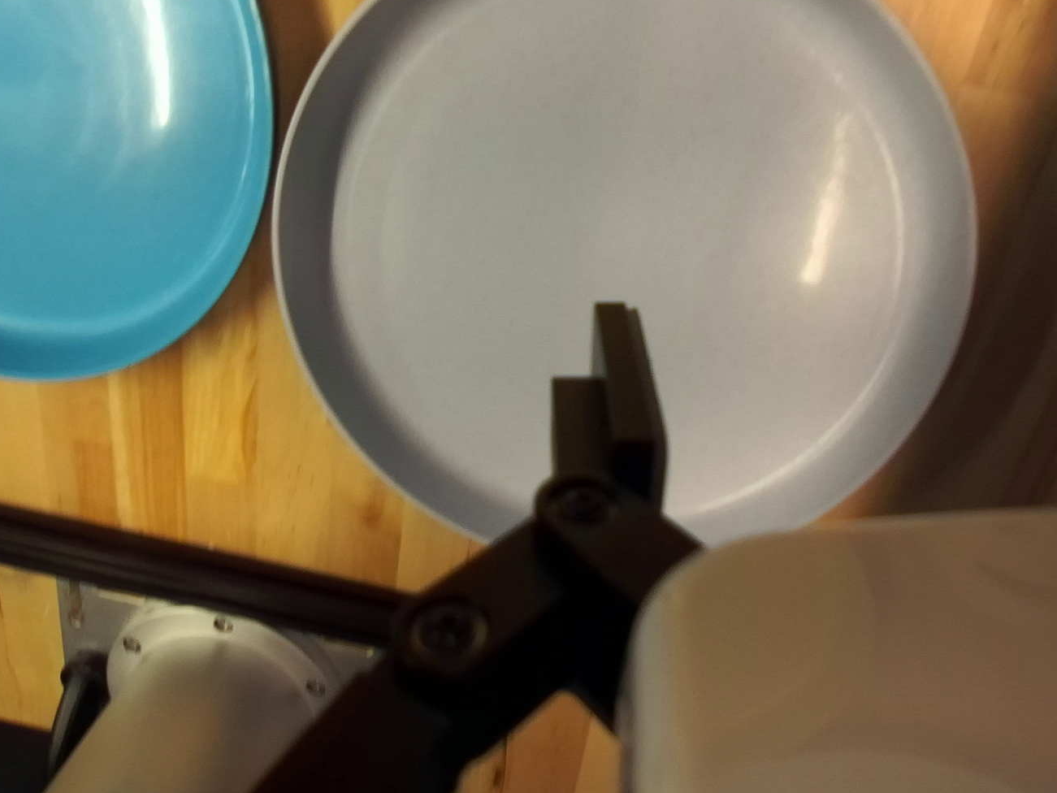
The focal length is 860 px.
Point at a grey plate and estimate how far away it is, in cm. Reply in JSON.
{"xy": [621, 116], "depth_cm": 30.7}
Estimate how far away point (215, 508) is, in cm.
41.1
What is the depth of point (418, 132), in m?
0.319
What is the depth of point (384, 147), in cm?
32.3
